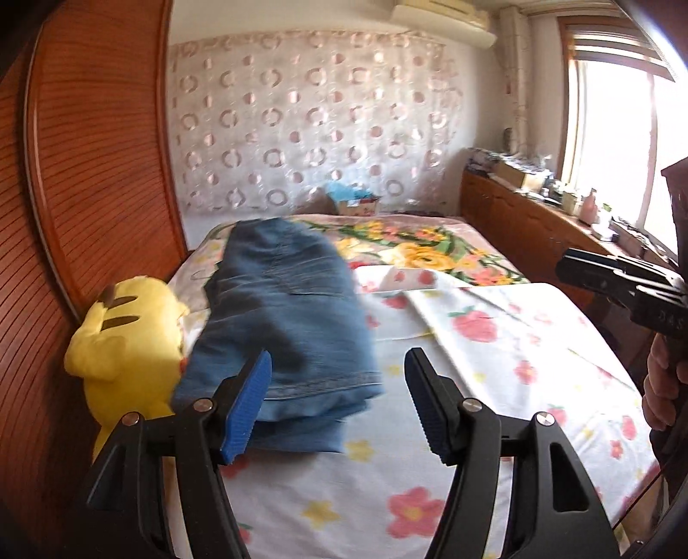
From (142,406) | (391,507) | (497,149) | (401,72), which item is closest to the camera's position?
(391,507)

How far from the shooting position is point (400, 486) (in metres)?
0.177

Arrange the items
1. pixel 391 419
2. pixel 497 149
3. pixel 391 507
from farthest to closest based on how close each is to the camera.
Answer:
pixel 497 149
pixel 391 419
pixel 391 507

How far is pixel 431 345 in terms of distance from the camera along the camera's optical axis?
0.327 meters

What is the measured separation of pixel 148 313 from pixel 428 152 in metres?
2.059

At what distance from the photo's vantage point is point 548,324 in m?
0.351

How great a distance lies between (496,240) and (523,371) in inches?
68.84

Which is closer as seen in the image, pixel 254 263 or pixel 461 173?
pixel 254 263

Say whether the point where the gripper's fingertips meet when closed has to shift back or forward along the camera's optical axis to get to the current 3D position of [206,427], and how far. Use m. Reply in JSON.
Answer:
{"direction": "back", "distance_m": 0.066}

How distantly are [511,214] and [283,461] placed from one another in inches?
75.30

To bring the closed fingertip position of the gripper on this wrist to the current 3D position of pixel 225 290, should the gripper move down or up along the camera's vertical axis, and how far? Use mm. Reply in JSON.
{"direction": "up", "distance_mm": 33}

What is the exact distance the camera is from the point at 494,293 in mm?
425

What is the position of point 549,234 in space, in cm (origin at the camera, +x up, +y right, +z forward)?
(32.5, 127.5, 119.0)

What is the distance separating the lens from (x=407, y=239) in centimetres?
122.2

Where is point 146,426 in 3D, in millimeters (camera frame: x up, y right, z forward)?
(-44, -61, 60)

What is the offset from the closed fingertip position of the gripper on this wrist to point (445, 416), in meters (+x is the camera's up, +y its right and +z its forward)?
(-0.004, 0.033, -0.061)

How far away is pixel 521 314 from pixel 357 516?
39.5cm

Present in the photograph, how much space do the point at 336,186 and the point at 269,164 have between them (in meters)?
0.531

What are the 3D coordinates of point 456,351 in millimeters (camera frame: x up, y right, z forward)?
(-82, 155, 314)

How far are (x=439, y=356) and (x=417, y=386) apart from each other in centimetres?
24.1

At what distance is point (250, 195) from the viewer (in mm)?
1879

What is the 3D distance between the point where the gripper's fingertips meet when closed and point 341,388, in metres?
0.064

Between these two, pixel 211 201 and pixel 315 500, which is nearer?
pixel 315 500

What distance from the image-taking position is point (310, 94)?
58.90 inches

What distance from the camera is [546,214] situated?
1.189 m

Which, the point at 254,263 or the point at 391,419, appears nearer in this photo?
the point at 391,419

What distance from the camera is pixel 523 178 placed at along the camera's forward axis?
1.351 m
